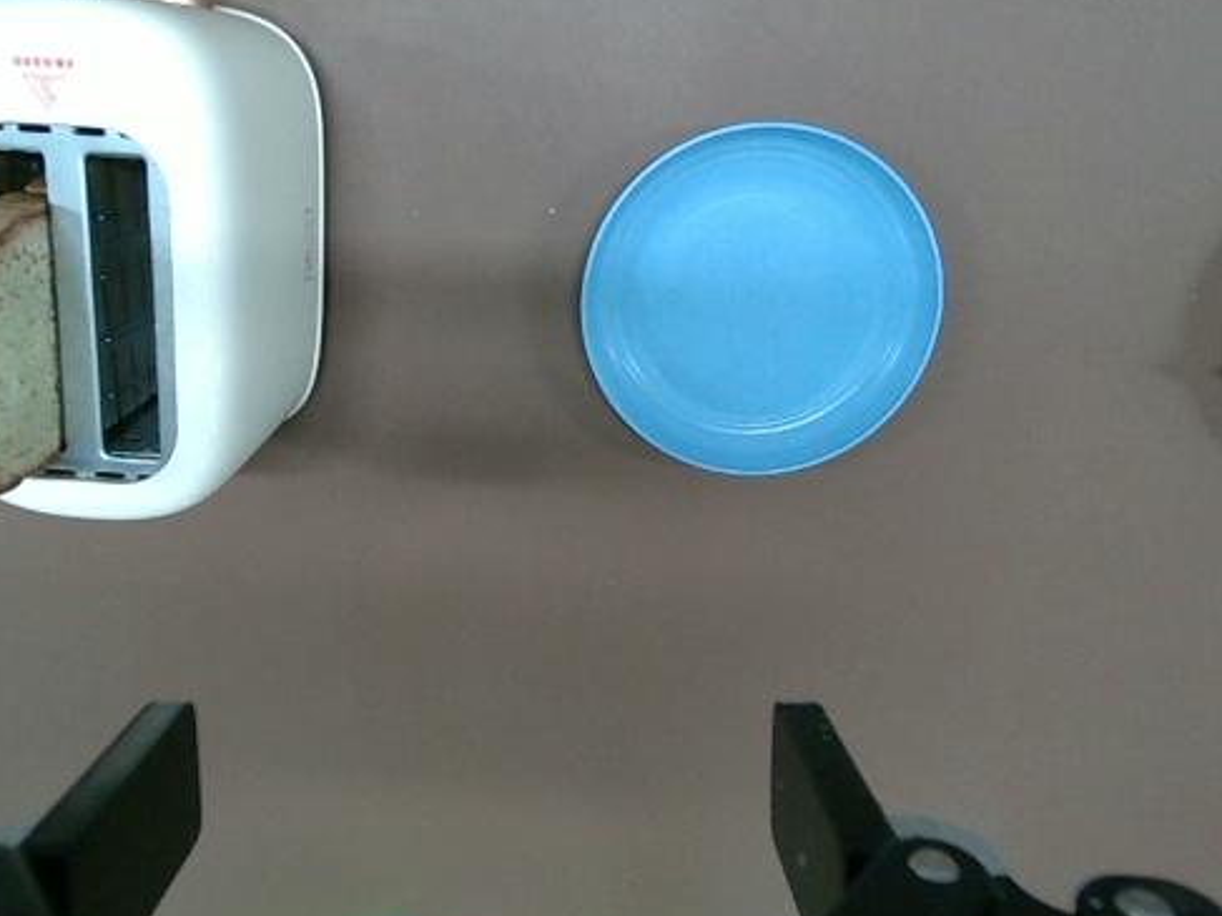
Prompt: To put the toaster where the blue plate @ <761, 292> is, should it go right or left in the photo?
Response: right

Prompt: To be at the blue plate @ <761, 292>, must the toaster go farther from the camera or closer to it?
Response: farther

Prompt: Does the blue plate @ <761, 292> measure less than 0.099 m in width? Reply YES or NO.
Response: NO

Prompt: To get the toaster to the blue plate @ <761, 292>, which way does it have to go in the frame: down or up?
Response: down

